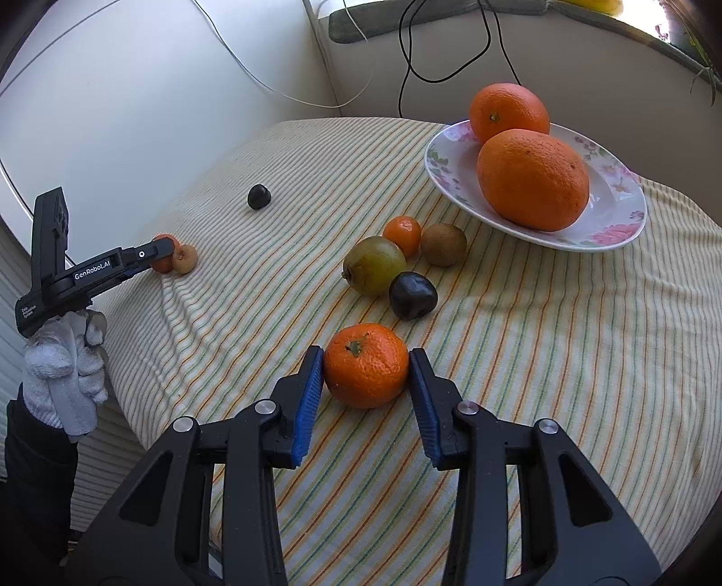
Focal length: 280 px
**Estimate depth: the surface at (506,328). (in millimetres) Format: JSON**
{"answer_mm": 125}

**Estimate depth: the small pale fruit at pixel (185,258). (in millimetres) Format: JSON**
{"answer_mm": 213}

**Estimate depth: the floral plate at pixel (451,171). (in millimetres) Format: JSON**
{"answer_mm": 181}

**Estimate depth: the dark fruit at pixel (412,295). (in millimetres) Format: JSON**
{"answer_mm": 131}

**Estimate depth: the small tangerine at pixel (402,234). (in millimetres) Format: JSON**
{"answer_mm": 160}

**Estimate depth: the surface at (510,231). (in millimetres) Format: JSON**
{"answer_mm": 123}

